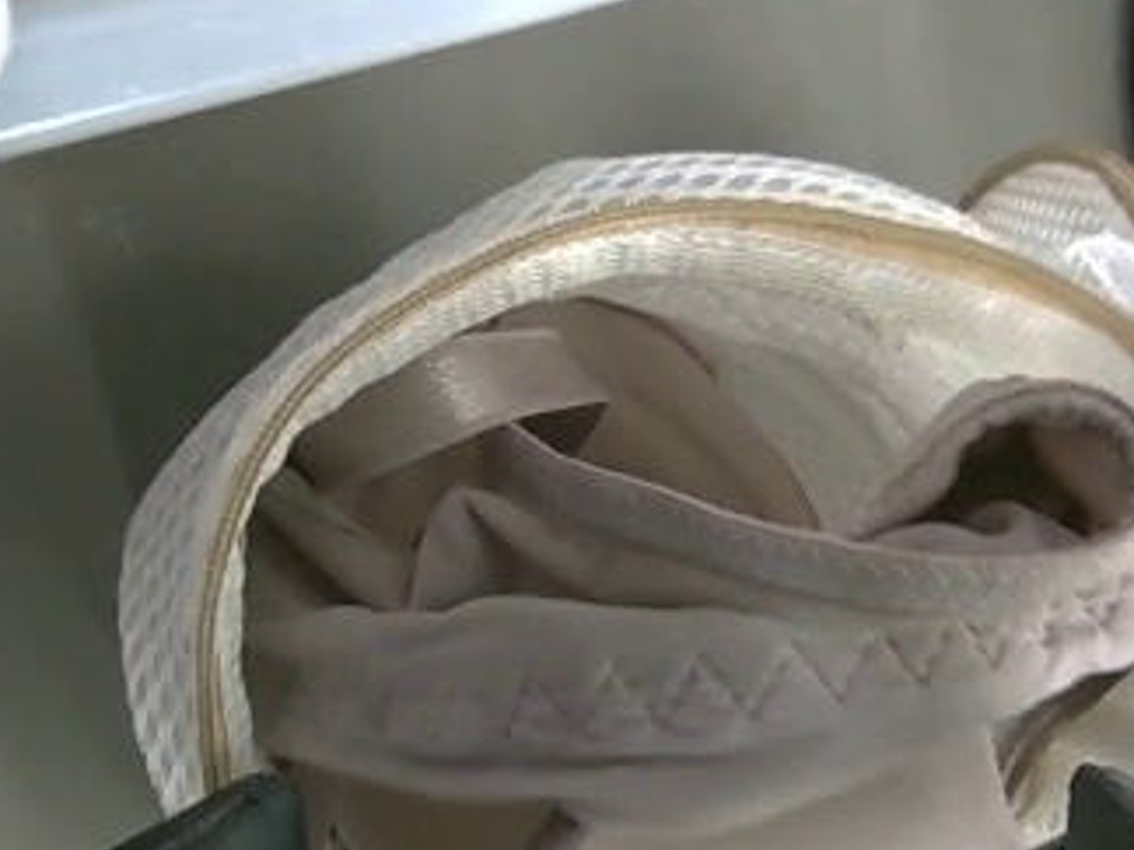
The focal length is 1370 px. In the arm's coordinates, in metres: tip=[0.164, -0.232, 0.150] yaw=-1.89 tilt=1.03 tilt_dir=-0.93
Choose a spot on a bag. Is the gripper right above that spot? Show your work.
Bag: pixel (687, 564)
Where the gripper would land: (677, 804)
Offset right in the image ~ -0.001 m
Offset up in the image ~ 0.026 m
Image right, in the arm's axes = (cos(yaw), sin(yaw)) = (cos(-1.89), sin(-1.89)) = (-0.314, -0.949)
Image up, in the arm's axes = (-sin(yaw), cos(yaw)) = (0.949, -0.314)
Move = offset right * image right + offset up * image up = -0.001 * (-0.314, -0.949) + 0.026 * (0.949, -0.314) = (0.025, -0.007) m
New position = tip + move = (0.164, -0.232) + (0.025, -0.007) = (0.189, -0.239) m
Length of the move = sqrt(0.025**2 + (-0.007)**2) = 0.026 m
Lined up (within 0.02 m)? 0.026 >= 0.02, so no
